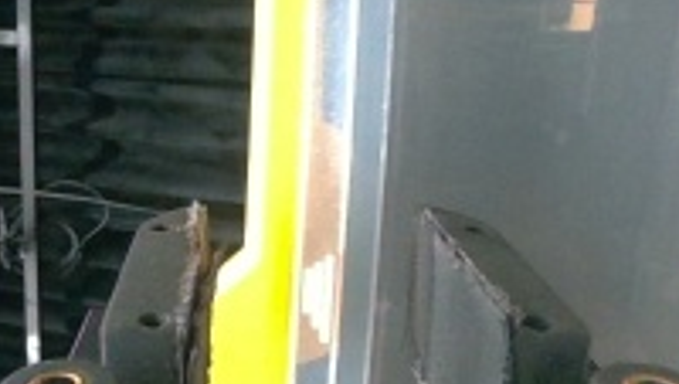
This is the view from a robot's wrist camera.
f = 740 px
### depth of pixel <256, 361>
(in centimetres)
about 12.1 cm

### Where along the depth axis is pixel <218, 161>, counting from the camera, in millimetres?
about 1988 mm

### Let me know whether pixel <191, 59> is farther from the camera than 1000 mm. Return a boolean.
true

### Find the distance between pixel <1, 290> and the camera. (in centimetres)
about 210.5 cm

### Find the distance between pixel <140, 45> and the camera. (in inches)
about 77.6 in

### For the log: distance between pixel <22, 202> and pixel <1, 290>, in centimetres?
about 29.3 cm

